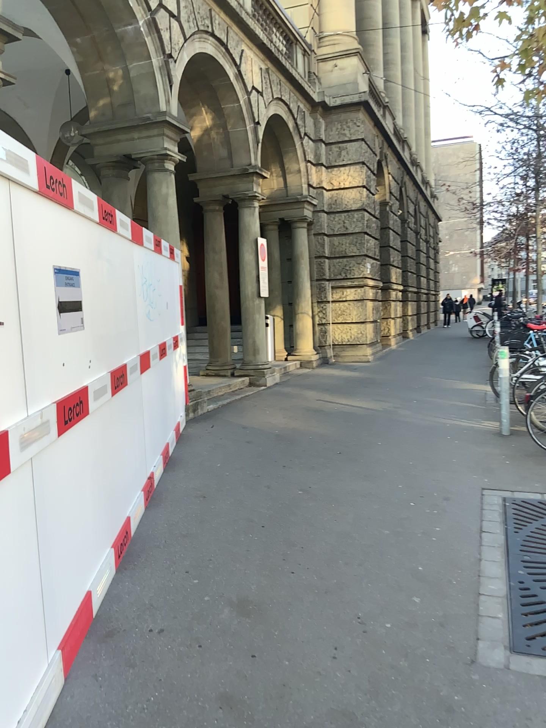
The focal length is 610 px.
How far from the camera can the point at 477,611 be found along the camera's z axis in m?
2.94

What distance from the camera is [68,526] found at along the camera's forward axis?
265 cm

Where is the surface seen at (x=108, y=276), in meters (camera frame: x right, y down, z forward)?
(-0.97, -0.47, 3.58)

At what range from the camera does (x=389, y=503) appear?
4.41 m

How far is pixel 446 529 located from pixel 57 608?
2483 millimetres

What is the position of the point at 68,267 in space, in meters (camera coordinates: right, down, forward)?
(-0.93, -0.40, 2.76)

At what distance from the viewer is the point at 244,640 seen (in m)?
2.73

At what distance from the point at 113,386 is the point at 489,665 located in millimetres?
2443

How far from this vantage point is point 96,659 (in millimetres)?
2607

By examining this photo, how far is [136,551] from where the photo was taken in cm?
369

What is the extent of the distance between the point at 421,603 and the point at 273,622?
0.75m

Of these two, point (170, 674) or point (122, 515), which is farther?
point (122, 515)

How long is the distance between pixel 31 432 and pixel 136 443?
221 centimetres

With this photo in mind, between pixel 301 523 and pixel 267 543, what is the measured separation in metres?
0.39

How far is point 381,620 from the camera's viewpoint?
9.43 ft

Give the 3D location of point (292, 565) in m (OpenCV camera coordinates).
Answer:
(0.12, 1.20, 3.46)

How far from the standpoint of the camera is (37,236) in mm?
2361

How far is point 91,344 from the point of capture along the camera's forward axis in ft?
10.2

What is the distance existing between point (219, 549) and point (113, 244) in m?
2.00
